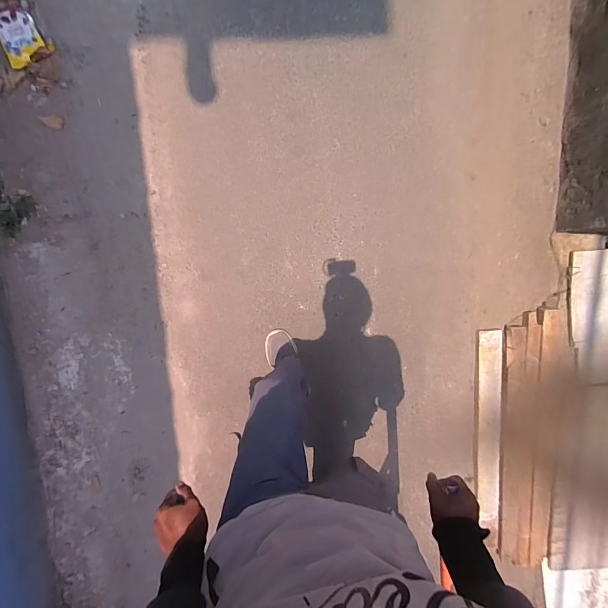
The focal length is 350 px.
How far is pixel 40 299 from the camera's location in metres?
1.20

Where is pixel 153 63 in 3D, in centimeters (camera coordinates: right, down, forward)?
(-48.8, -78.0, 112.8)

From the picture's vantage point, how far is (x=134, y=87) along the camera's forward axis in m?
1.14

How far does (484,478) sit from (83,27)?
2113mm

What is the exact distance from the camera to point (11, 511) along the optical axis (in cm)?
111.9

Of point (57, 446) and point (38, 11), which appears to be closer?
point (38, 11)

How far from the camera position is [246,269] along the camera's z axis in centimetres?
124.1

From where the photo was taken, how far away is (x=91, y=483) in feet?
4.30

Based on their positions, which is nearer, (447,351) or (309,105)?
(309,105)

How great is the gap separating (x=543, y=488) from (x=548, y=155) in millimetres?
1256

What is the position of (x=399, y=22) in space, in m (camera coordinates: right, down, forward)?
(0.317, -0.935, 1.156)

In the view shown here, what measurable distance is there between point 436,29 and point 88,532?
216.7 cm

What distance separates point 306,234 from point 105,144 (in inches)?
29.03

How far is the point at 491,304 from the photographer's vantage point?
4.307 feet

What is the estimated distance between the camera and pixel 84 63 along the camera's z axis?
1.12m

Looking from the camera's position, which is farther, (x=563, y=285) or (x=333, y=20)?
(x=563, y=285)

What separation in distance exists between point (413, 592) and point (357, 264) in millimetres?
1038

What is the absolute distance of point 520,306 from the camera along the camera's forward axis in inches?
51.92

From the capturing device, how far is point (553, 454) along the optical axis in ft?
4.36

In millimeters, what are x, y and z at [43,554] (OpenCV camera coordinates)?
(-931, 895, 1243)

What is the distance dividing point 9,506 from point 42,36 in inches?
58.95
